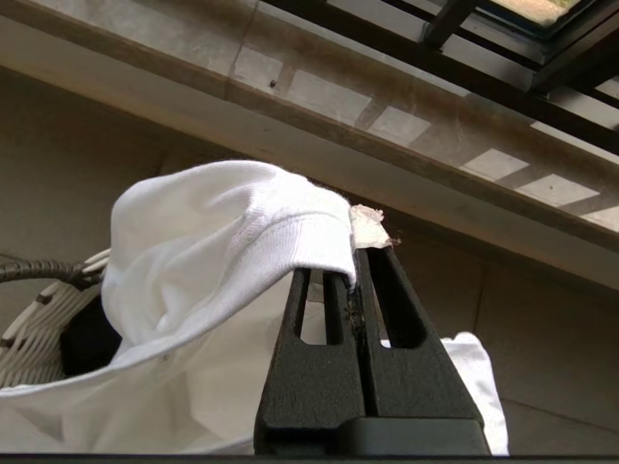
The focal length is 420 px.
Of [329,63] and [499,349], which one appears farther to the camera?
[499,349]

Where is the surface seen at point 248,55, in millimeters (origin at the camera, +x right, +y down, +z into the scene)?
(-62, -180, 429)

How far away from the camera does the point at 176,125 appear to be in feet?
1.95

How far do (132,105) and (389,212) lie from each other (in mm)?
411

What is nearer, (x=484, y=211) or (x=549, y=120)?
(x=549, y=120)

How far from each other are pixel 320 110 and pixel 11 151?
1.566 ft

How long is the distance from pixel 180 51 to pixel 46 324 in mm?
276

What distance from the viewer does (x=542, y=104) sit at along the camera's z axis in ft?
1.47

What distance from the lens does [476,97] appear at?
1.588ft

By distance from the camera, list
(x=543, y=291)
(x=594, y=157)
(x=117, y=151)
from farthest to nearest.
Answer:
(x=543, y=291) → (x=117, y=151) → (x=594, y=157)

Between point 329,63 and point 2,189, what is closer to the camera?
point 329,63

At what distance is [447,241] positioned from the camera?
2.416 feet

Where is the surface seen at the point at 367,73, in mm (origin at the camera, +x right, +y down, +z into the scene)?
(63, -171, 456)

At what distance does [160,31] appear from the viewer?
0.41m

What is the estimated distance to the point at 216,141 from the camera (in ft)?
2.00

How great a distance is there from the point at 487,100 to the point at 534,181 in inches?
4.26

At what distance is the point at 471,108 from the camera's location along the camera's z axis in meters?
0.48

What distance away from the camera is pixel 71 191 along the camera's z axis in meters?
0.62

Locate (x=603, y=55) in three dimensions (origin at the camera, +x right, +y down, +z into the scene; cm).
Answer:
(26.4, -15.9, 37.8)

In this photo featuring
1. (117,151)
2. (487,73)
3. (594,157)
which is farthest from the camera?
(117,151)

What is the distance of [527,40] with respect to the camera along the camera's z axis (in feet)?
1.47

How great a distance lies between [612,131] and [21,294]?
767mm

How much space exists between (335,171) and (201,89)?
0.726ft
